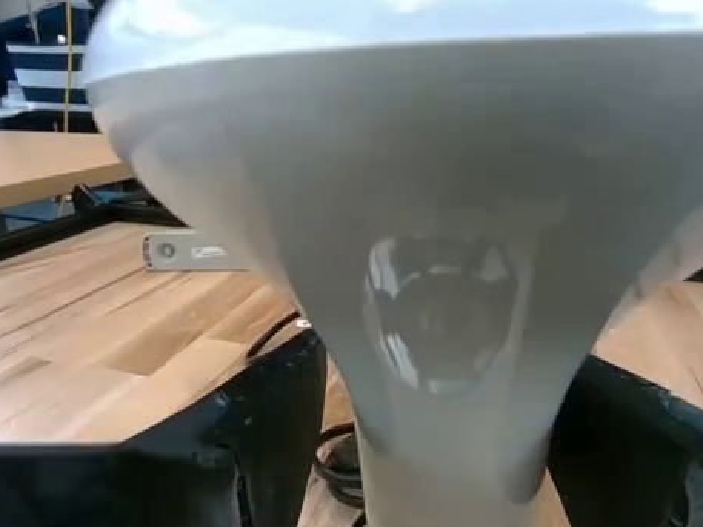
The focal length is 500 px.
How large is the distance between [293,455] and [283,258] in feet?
0.12

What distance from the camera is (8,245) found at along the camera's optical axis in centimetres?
49.3

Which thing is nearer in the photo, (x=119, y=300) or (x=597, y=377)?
(x=597, y=377)

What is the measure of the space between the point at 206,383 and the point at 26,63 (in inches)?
81.22

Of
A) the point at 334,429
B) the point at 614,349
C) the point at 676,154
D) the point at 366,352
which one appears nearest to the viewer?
the point at 676,154

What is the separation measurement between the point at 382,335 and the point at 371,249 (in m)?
0.01

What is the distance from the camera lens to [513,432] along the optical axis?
75mm

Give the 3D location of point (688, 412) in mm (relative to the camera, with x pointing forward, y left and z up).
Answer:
(66, -46, -20)

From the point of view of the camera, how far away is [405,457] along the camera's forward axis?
8.2 centimetres

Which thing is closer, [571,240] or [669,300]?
[571,240]

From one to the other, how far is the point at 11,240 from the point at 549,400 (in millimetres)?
559

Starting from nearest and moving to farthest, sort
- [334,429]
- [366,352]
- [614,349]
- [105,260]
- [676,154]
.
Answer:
[676,154], [366,352], [334,429], [614,349], [105,260]

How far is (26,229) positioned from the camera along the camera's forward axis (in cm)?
52.1

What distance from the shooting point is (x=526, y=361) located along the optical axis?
68mm

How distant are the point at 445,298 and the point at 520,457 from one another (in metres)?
0.03

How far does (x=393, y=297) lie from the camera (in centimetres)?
6.5

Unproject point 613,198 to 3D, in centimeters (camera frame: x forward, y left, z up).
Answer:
(5.2, -2.8, 0.7)

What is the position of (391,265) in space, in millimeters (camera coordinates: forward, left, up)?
(63, -5, 0)

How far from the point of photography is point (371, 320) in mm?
69

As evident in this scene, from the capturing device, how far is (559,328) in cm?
6.5

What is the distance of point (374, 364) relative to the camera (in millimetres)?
73

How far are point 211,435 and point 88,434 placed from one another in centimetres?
22.3

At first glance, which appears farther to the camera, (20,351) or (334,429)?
(20,351)
